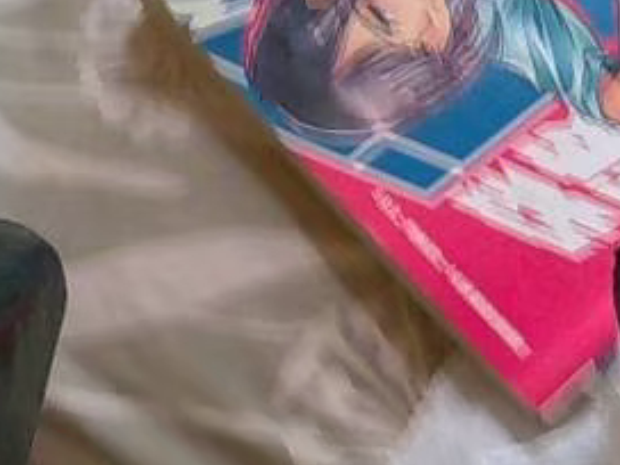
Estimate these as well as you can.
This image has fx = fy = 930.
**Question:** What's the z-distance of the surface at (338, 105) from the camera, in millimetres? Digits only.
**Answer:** 224

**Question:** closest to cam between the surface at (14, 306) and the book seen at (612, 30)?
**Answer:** surface at (14, 306)

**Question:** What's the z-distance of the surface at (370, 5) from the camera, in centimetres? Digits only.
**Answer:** 23.0

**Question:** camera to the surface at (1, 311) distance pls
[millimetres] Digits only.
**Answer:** 80

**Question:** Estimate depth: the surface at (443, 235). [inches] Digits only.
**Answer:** 8.4

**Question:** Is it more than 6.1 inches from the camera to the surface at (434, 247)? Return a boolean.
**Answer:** true

